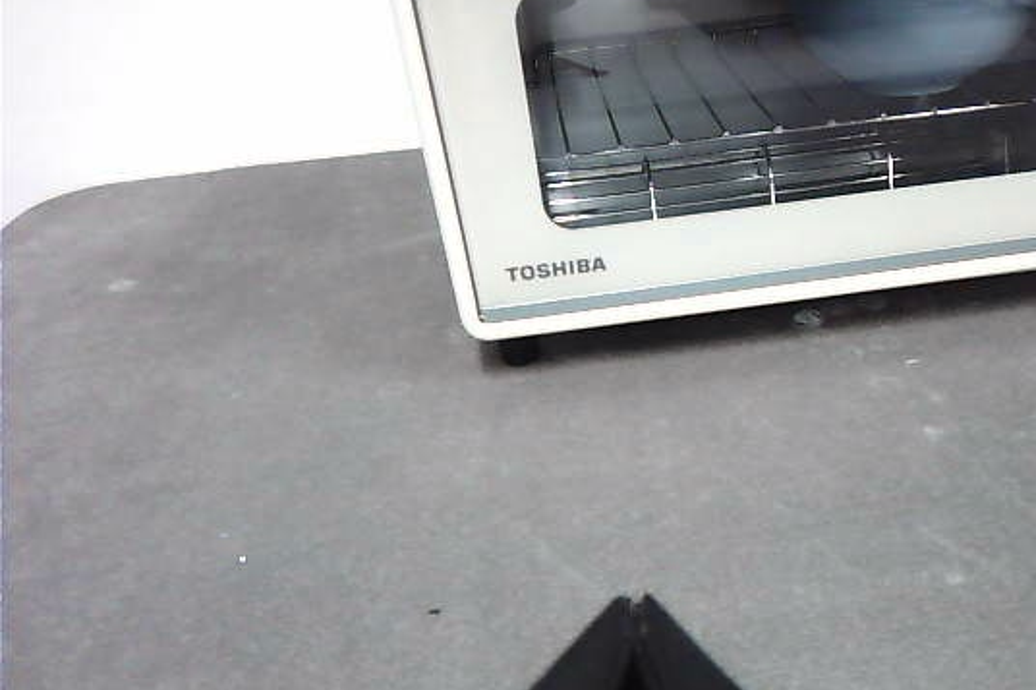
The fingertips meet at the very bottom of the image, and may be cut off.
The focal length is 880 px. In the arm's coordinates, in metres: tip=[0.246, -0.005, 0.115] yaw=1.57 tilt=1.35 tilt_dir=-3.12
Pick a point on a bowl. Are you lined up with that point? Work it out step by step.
Bowl: pixel (909, 29)
Where the gripper would land, going straight down: below the image
Error right in the image ≈ 0.105 m
Error up in the image ≈ 0.275 m
Image right, in the arm's axes = (cos(yaw), sin(yaw)) = (cos(1.57), sin(1.57)) = (0.001, 1.000)
Image up, in the arm's axes = (-sin(yaw), cos(yaw)) = (-1.000, 0.001)
Move = error right · image right + error up · image up = 0.105 · (0.001, 1.000) + 0.275 · (-1.000, 0.001) = (-0.275, 0.105) m
New position = tip + move = (0.246, -0.005) + (-0.275, 0.105) = (-0.029, 0.100) m
Distance to move = √((-0.275)² + 0.105²) = 0.294 m
Lined up (within 0.02 m)? 0.294 ≥ 0.02, so no
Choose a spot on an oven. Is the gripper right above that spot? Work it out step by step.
Oven: pixel (812, 140)
Where the gripper would land, going straight down: below the image
Error right in the image ≈ 0.070 m
Error up in the image ≈ 0.272 m
Image right, in the arm's axes = (cos(yaw), sin(yaw)) = (cos(1.57), sin(1.57)) = (0.001, 1.000)
Image up, in the arm's axes = (-sin(yaw), cos(yaw)) = (-1.000, 0.001)
Move = error right · image right + error up · image up = 0.070 · (0.001, 1.000) + 0.272 · (-1.000, 0.001) = (-0.272, 0.070) m
New position = tip + move = (0.246, -0.005) + (-0.272, 0.070) = (-0.026, 0.065) m
Distance to move = √((-0.272)² + 0.070²) = 0.281 m
Lined up (within 0.02 m)? 0.281 ≥ 0.02, so no
